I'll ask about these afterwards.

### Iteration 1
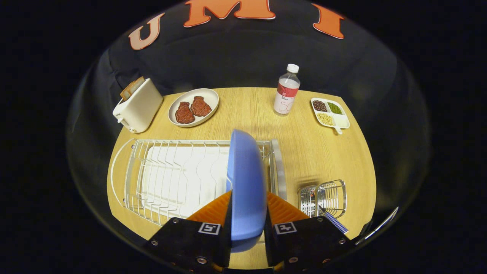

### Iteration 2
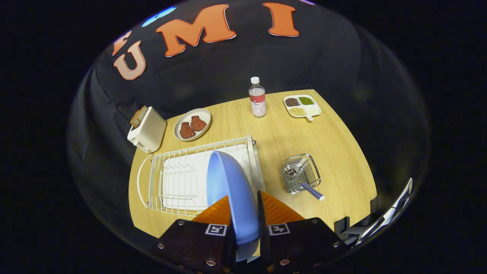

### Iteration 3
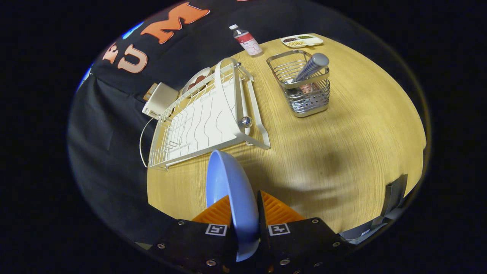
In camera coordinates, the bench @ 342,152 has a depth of fifteen centimetres.
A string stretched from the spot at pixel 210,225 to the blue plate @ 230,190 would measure four centimetres.
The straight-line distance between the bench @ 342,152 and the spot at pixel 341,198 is eight centimetres.
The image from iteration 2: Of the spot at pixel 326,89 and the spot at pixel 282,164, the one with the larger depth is the spot at pixel 326,89.
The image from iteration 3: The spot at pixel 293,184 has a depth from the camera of seventeen centimetres.
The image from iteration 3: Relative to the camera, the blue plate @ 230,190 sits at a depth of ten centimetres.
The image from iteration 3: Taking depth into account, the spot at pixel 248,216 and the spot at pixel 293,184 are eleven centimetres apart.
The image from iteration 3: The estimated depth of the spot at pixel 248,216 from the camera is eight centimetres.
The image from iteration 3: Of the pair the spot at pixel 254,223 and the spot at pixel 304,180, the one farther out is the spot at pixel 304,180.
